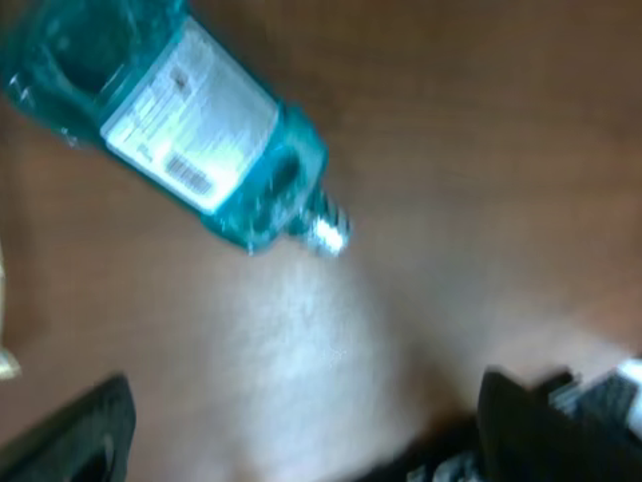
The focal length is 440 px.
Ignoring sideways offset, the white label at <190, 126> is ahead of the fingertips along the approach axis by 11.9 centimetres.
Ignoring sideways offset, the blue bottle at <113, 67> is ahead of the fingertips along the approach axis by 10.8 centimetres.
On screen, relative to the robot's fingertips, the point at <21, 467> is lower.
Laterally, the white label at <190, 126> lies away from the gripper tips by 5.0 centimetres to the left.
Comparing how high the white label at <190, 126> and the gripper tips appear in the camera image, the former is higher.
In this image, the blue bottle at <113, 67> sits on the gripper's left.
